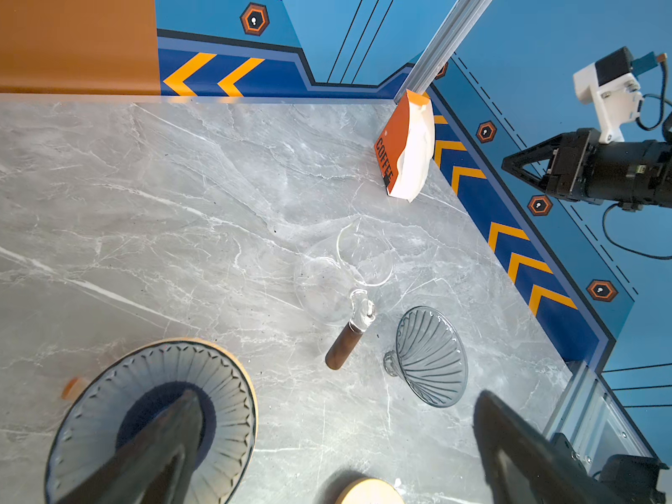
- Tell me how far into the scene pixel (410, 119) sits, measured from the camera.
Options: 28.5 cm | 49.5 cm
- 49.5 cm
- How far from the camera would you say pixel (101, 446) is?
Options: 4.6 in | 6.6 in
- 6.6 in
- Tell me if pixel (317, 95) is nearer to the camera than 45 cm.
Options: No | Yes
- No
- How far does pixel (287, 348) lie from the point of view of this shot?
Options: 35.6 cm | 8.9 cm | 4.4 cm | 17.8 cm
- 35.6 cm
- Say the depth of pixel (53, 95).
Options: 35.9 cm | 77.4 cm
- 35.9 cm
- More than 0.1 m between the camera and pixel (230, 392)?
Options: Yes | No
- Yes
